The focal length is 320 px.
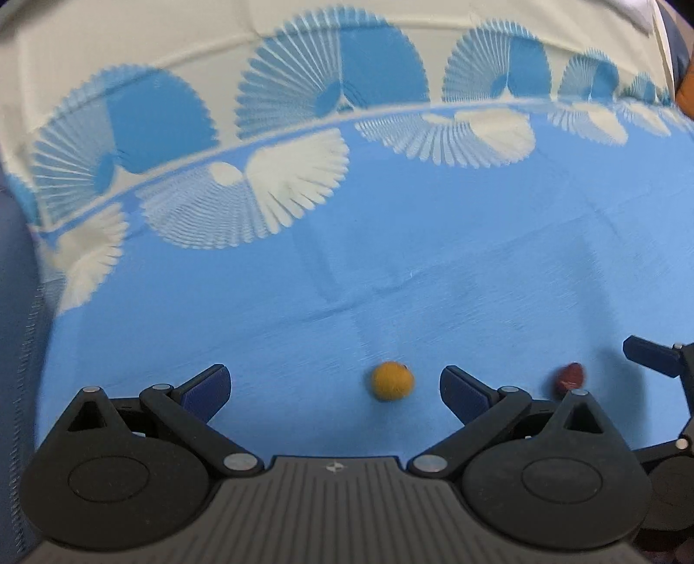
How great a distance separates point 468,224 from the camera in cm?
28.5

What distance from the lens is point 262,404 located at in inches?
8.43

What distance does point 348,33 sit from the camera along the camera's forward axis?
1.044 ft

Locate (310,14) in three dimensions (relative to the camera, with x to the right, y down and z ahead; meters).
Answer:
(-0.034, -0.340, 0.289)

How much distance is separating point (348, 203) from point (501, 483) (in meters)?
0.300

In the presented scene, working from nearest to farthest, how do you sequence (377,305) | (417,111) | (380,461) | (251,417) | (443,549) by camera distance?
(443,549)
(380,461)
(251,417)
(377,305)
(417,111)

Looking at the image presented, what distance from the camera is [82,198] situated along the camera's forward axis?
0.310 metres

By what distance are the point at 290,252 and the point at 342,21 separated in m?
0.310

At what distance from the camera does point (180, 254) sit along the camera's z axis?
314 mm

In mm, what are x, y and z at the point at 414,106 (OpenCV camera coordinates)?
(111, -268, 409)

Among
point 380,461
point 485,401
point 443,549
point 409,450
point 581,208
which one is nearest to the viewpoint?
point 443,549

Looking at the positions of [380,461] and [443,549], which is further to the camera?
[380,461]

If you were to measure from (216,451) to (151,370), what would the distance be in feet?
0.732

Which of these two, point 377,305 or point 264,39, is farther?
point 264,39

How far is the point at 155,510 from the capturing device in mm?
40

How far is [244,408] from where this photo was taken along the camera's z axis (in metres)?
0.214

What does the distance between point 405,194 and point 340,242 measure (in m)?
0.092

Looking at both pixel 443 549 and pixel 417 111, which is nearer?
pixel 443 549

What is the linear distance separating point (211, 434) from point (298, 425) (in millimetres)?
145

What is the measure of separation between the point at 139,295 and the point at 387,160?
0.315 meters

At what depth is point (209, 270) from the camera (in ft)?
0.966

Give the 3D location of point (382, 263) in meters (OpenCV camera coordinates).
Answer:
(0.038, -0.022, 0.272)

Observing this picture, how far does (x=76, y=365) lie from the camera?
244mm
